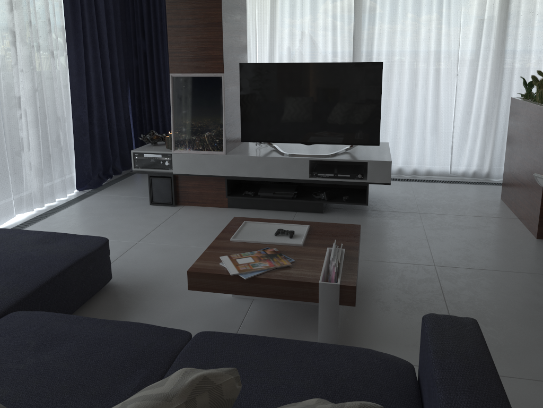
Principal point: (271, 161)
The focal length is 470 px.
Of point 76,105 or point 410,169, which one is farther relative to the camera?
point 410,169

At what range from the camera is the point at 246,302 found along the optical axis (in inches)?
103

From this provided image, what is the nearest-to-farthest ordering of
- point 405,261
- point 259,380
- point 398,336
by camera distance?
point 259,380 < point 398,336 < point 405,261

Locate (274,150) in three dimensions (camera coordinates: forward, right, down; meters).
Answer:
(4.31, 0.03, -0.11)

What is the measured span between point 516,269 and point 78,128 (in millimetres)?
4091

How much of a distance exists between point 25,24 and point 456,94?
4.24 metres

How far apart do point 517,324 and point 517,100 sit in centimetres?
235

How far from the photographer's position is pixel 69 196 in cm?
467

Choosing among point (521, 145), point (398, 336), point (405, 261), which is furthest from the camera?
point (521, 145)

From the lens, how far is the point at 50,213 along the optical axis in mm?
4152

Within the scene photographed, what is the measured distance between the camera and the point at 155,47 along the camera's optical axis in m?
5.54

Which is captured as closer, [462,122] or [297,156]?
[297,156]

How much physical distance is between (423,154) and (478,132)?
61 cm

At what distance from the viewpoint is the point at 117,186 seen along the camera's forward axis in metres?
5.02

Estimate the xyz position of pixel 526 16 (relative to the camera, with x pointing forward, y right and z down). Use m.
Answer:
(4.74, 2.58, -1.47)

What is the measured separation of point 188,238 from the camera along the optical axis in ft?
11.7

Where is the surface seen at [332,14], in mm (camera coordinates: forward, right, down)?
(5131, 671, -1619)

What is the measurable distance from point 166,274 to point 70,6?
10.0 ft

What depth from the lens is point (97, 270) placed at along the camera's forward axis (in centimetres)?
266

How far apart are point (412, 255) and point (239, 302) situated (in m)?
1.31

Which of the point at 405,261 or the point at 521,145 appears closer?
the point at 405,261

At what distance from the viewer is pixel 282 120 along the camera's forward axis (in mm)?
4142

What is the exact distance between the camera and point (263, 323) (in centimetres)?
241
